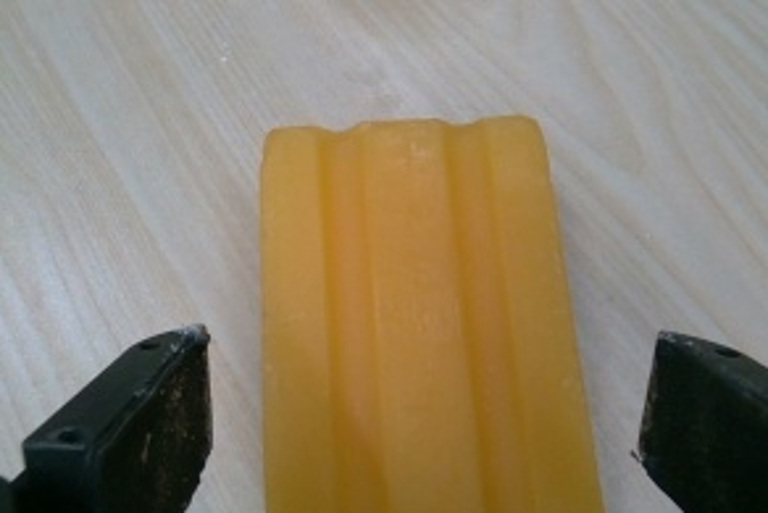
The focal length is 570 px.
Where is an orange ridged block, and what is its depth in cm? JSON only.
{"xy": [424, 356], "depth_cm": 12.6}
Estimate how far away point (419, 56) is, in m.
0.18
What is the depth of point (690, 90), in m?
0.18
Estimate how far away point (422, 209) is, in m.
0.14
